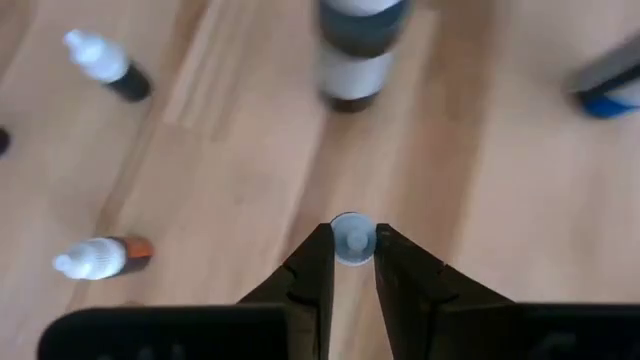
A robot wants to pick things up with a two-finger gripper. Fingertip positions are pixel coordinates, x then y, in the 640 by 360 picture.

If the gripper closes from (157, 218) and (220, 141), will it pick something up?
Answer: No

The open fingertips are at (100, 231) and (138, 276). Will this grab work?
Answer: Yes

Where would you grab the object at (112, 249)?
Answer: [[84, 298], [148, 212]]

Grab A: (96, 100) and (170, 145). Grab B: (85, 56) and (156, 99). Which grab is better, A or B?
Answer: B

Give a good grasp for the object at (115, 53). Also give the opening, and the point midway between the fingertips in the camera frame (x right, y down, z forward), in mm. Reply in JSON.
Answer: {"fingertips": [[77, 88], [164, 63]], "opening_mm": 46, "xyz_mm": [-105, -54, 165]}

